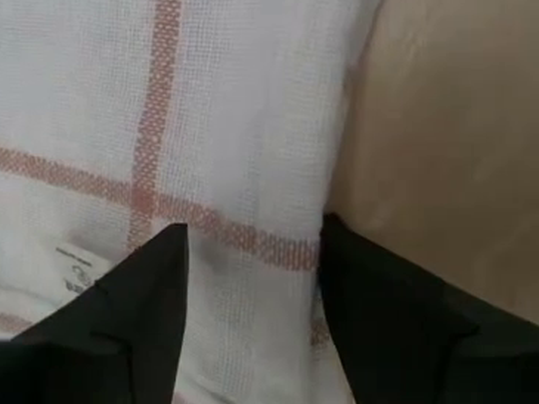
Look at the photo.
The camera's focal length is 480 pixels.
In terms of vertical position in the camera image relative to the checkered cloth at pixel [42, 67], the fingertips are further down.
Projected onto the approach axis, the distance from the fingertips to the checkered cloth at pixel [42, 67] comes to 0.03 m.
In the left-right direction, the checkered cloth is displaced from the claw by 0.05 m left.
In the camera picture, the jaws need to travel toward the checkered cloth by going up.
